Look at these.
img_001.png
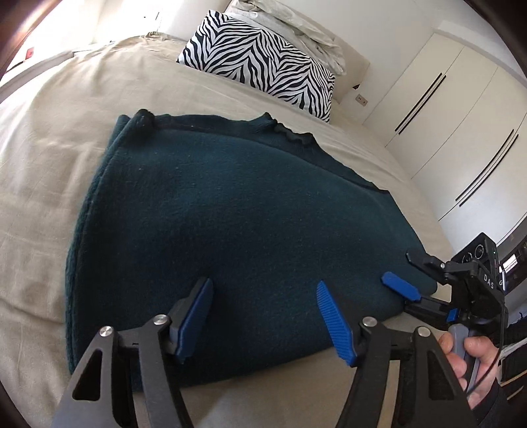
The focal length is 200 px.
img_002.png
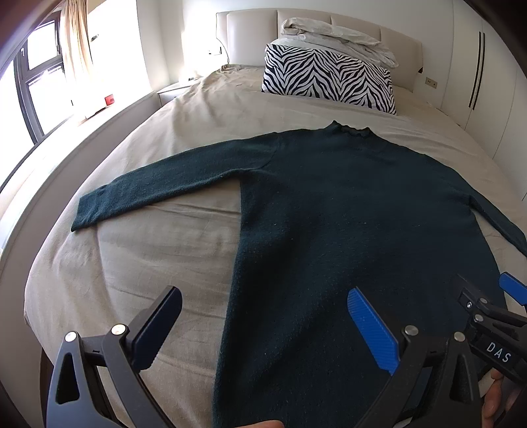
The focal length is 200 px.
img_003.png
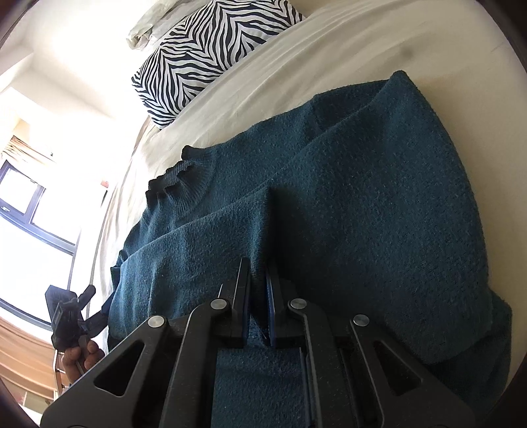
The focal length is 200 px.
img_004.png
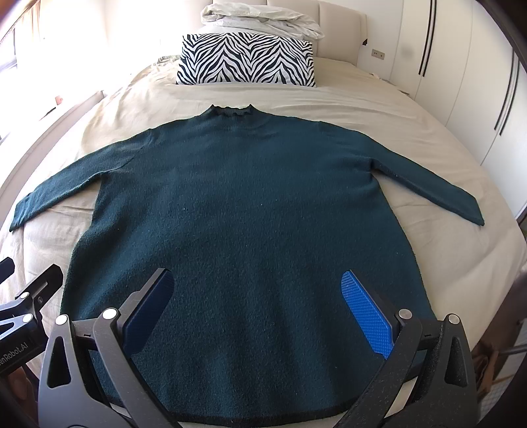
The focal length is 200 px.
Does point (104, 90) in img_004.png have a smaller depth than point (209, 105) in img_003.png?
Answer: No
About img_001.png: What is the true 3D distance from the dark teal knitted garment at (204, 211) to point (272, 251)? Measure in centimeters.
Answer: Roughly 5.8 centimeters
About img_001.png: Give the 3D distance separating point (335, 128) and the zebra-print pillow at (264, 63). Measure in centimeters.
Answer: Roughly 34.4 centimeters
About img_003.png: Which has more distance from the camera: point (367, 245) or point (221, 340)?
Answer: Point (367, 245)
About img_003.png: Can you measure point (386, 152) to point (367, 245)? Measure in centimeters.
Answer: Roughly 5.5 centimeters
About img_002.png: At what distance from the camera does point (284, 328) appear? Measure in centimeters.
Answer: Roughly 17.2 centimeters
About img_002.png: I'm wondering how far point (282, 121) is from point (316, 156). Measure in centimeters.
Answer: Roughly 18.6 centimeters
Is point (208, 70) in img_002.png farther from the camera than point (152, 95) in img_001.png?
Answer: Yes
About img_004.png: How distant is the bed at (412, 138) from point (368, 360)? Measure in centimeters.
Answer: Roughly 61.6 centimeters
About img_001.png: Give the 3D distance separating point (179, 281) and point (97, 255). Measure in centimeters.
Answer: Roughly 5.2 centimeters
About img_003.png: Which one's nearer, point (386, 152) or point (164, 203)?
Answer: Point (386, 152)
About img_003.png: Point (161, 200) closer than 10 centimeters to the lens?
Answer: No
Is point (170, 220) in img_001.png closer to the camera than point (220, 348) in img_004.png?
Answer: Yes
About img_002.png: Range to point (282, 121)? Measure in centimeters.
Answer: Roughly 46.1 centimeters
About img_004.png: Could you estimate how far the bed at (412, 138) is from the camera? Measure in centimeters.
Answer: Roughly 46.9 centimeters
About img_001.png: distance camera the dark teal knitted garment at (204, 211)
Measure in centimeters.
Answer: Roughly 13.7 centimeters
